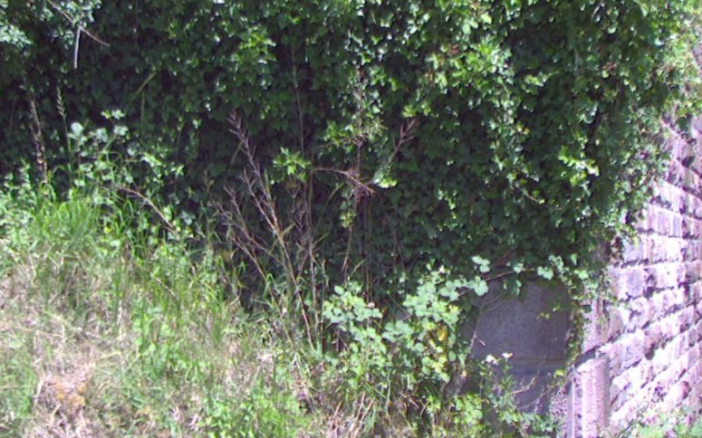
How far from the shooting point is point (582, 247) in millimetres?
4120

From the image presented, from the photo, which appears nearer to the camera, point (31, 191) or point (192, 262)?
point (31, 191)

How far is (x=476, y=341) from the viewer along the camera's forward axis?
13.9 feet

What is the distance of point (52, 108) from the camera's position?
14.0 feet

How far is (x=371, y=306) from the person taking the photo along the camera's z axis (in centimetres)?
425

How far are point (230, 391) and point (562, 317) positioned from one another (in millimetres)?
1719

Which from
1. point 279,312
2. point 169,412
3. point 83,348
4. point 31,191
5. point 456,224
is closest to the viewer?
point 83,348

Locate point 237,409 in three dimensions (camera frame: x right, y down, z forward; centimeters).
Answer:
(-39, 64, 312)

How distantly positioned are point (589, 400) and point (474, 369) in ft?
1.79

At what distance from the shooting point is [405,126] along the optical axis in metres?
4.22

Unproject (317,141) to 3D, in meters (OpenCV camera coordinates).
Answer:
(-0.16, -0.34, 4.24)

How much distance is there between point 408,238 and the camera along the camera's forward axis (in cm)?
429

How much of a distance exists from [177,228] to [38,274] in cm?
81

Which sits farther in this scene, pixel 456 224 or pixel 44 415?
pixel 456 224

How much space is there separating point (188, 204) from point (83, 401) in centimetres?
163

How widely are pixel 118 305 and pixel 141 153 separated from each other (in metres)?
0.91

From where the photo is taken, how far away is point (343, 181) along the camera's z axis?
13.8ft

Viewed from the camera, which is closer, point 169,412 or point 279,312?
point 169,412

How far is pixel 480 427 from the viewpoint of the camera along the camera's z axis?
4.08 m

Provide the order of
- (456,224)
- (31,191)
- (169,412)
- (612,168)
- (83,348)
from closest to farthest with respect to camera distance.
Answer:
(83,348) → (169,412) → (31,191) → (456,224) → (612,168)

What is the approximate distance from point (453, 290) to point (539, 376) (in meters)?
0.53

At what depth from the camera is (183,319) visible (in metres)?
3.61

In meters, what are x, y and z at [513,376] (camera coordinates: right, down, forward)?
(0.72, 0.69, 4.20)
